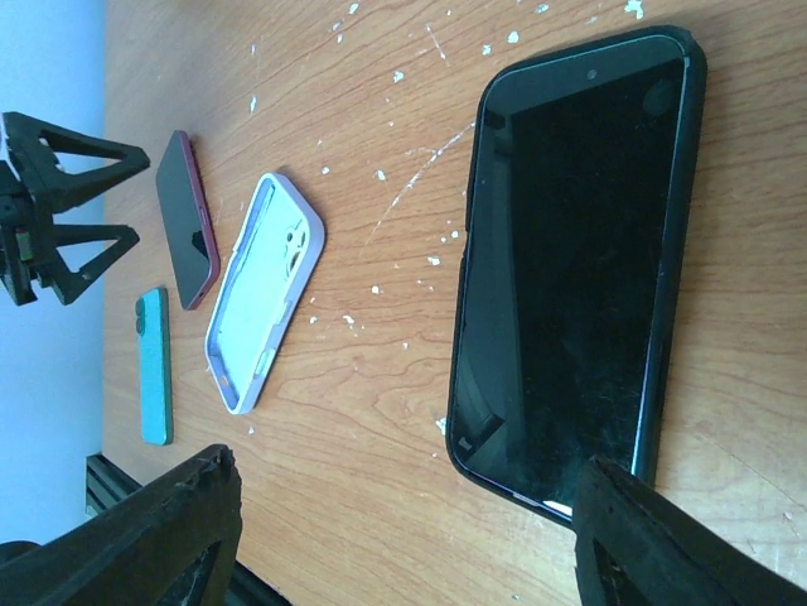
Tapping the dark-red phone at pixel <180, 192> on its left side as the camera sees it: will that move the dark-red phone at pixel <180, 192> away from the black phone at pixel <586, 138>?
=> no
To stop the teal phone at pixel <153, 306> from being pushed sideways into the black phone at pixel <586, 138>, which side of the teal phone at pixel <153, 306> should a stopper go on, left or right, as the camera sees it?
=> right
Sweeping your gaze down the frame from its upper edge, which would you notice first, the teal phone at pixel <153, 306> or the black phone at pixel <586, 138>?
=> the black phone
